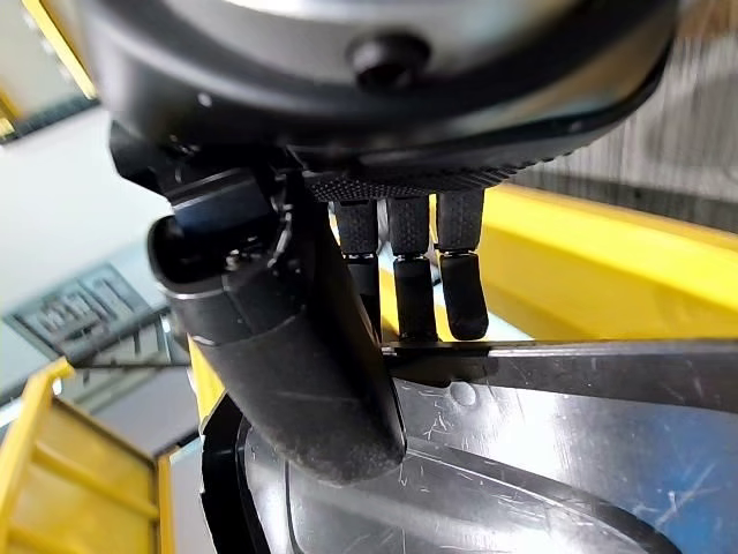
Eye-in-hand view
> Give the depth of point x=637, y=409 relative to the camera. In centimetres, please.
around 9.7 cm
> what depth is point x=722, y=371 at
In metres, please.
around 0.086 m
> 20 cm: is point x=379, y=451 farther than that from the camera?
no
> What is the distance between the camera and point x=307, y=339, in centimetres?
around 6.5 cm
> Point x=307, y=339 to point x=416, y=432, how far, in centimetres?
around 7.8 cm
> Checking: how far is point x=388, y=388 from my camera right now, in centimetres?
around 8.8 cm
